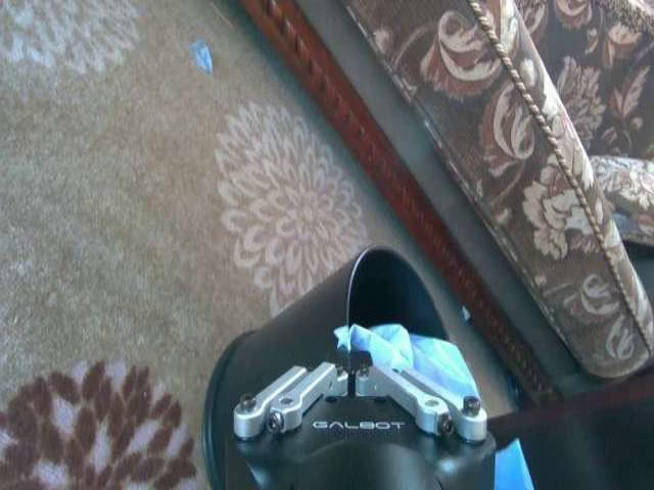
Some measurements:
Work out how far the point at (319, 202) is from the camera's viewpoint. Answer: ~794 millimeters
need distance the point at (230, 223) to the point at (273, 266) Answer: ~99 millimeters
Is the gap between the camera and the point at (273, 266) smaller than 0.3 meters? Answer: no
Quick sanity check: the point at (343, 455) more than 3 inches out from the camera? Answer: yes
